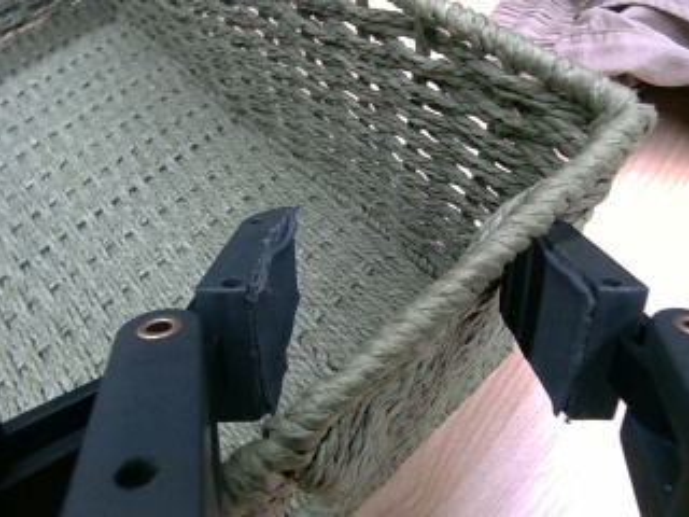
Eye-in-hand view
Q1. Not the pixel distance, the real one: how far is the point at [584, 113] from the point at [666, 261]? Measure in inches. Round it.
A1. Close to 5 inches.

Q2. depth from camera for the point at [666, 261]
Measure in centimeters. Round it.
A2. 19 centimeters, roughly.

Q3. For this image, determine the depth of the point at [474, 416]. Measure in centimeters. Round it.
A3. The camera is 17 centimeters from the point at [474, 416].

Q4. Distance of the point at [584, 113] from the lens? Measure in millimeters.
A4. That's 117 millimeters.

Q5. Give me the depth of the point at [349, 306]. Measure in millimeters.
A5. I'd estimate 203 millimeters.

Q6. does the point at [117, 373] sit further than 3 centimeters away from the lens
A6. yes

